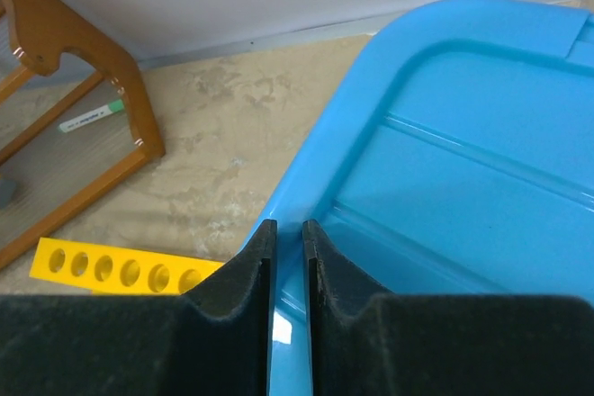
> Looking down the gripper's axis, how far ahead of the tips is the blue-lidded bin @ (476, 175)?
0.5 inches.
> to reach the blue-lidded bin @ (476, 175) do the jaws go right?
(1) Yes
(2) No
(1) Yes
